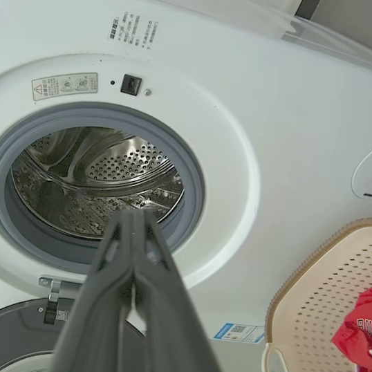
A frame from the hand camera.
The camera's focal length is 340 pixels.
between the white washing machine at <283, 86> and the spot at pixel <253, 182> which is further from camera
=> The spot at pixel <253, 182>
Given the spot at pixel <245, 33> and the spot at pixel <334, 217>, return the one closer to the camera.
=> The spot at pixel <245, 33>
which one closer to camera, the spot at pixel <258, 88> or the spot at pixel <218, 296>?
=> The spot at pixel <258, 88>
